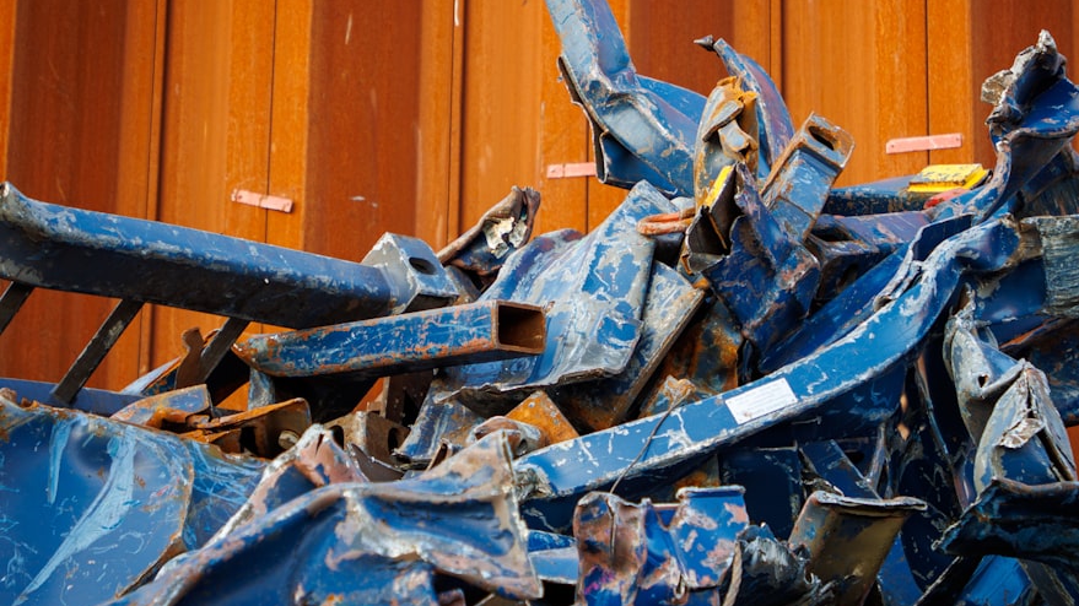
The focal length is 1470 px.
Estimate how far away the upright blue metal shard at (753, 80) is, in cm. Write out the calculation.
Endpoints: (703, 36), (769, 169)
Physical span ≈ 39.9 cm
Apparent span = √((769 − 703)² + (169 − 36)²) = 148 px
Distance from the camera = focal length × physical span ÷ apparent span = 1470 × 39.9 ÷ 148 = 396.3 cm
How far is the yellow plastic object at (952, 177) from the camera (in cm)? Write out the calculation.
Endpoints: (909, 181), (987, 175)
Physical span ≈ 21.4 cm
Apparent span = √((987 − 909)² + (181 − 175)²) = 78 px
Distance from the camera = focal length × physical span ÷ apparent span = 1470 × 21.4 ÷ 78 = 403.3 cm
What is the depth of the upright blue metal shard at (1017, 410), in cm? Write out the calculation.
Endpoints: (970, 303), (1011, 480)
Physical span ≈ 32.1 cm
Apparent span = √((1011 − 970)² + (480 − 303)²) = 182 px
Distance from the camera = focal length × physical span ÷ apparent span = 1470 × 32.1 ÷ 182 = 259.3 cm
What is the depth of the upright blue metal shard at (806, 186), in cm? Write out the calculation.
Endpoints: (834, 125), (779, 227)
Physical span ≈ 26.6 cm
Apparent span = √((834 − 779)² + (227 − 125)²) = 116 px
Distance from the camera = focal length × physical span ÷ apparent span = 1470 × 26.6 ÷ 116 = 337.1 cm
